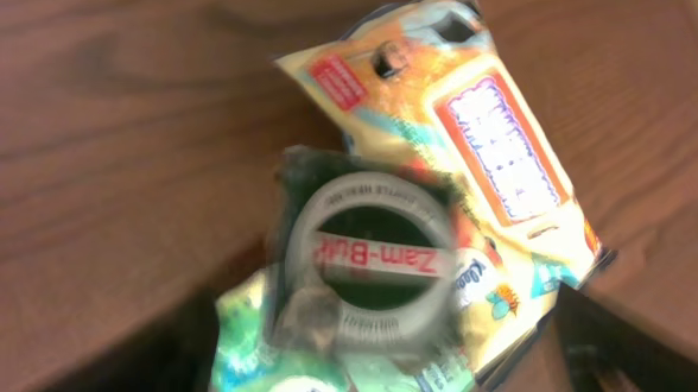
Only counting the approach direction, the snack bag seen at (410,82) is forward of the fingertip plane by 14.0 centimeters.
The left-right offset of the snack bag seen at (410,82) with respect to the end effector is 1.7 centimeters to the right.
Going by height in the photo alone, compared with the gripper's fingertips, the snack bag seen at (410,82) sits higher.
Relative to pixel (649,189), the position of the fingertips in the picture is lower.
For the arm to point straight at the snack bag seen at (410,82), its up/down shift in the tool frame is 3.1 centimeters up.
